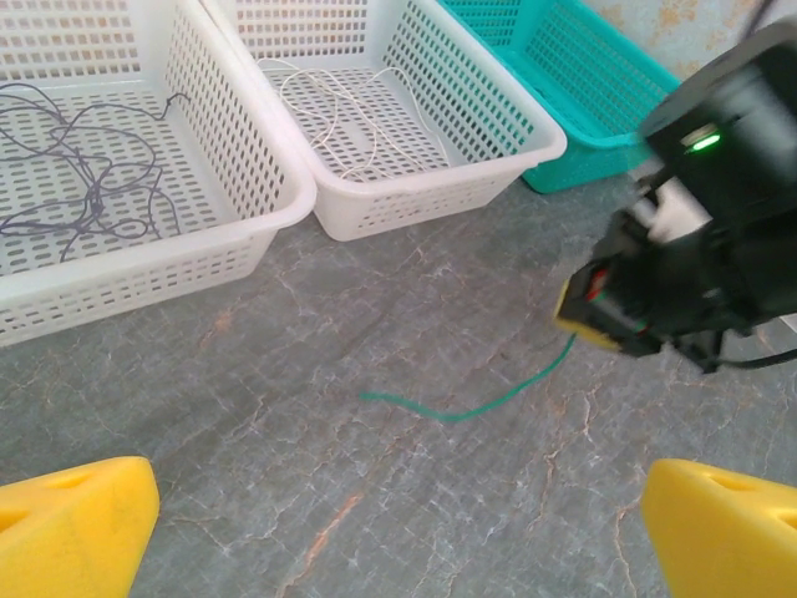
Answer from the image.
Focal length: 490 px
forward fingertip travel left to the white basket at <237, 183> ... 345 mm
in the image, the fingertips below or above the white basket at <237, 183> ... below
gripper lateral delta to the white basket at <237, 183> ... left: 138 mm
